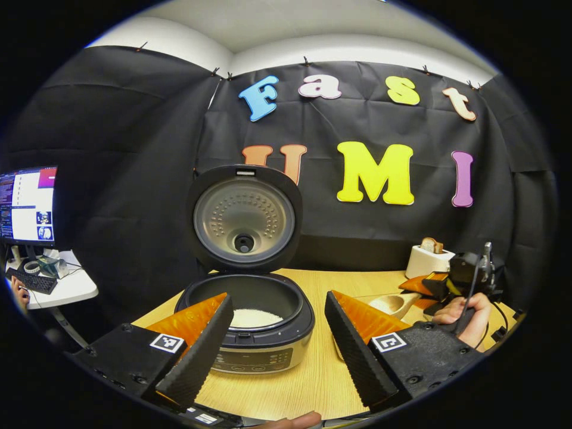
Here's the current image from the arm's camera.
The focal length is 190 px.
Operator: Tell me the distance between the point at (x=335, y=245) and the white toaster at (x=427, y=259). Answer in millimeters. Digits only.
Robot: 384
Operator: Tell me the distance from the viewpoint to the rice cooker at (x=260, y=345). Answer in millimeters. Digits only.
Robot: 162
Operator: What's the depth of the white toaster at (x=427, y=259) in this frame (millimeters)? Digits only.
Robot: 505
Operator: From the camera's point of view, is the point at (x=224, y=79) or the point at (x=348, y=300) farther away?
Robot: point at (x=224, y=79)
